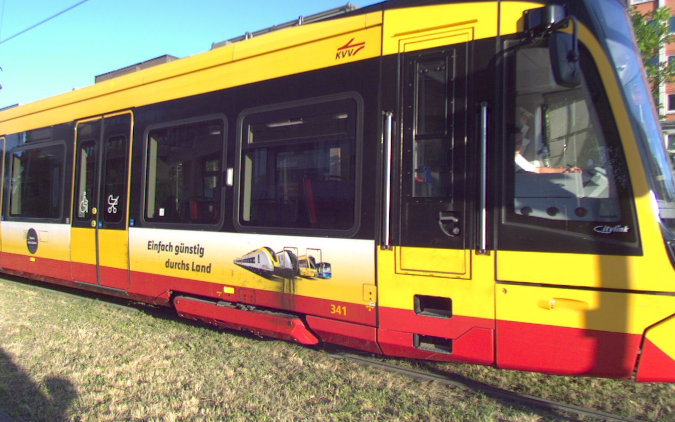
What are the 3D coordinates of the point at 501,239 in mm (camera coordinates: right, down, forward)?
(1183, 199, 3938)

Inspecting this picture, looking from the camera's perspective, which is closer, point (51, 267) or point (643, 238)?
point (643, 238)

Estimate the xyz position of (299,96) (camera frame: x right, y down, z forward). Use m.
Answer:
(-0.37, -1.08, 4.90)

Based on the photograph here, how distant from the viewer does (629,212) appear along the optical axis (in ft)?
12.1

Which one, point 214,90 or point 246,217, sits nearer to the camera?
point 246,217

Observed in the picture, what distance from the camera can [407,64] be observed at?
434 cm

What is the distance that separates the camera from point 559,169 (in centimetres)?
435

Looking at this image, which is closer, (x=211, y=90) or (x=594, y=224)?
(x=594, y=224)

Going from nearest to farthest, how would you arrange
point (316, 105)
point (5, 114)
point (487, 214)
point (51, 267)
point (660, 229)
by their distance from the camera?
point (660, 229)
point (487, 214)
point (316, 105)
point (51, 267)
point (5, 114)

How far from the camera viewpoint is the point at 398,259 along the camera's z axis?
4.27 metres

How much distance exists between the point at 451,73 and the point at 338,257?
174 centimetres

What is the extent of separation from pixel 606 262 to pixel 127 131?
5348 mm

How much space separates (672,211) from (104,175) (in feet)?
20.6

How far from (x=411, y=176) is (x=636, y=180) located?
167 centimetres

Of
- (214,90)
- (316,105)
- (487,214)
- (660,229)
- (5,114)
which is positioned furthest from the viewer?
(5,114)

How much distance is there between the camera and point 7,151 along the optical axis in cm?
851

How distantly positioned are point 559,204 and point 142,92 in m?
4.94

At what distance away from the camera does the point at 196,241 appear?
5596mm

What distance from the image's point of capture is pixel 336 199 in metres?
5.23

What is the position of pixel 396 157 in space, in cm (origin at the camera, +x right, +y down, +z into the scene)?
(48, -44, 434)

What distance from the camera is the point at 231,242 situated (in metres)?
5.30

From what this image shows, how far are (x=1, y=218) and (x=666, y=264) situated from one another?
9.54 meters

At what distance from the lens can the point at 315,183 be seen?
5.07 metres
